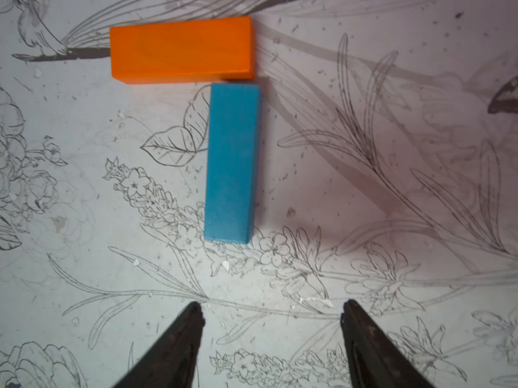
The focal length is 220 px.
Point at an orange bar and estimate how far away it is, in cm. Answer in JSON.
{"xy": [198, 50], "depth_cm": 12.9}
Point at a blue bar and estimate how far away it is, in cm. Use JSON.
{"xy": [235, 115], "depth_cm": 12.9}
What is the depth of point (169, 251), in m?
0.159
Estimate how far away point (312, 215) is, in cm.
14.3
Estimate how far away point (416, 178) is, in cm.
13.3
